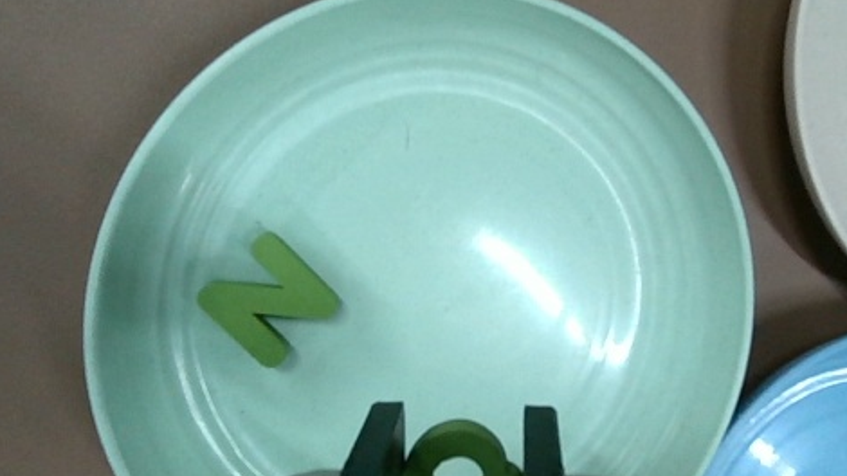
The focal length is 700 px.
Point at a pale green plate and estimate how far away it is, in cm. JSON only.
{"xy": [510, 195], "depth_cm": 22.9}
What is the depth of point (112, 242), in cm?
17.6
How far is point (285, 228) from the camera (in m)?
0.210
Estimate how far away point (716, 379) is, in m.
0.236
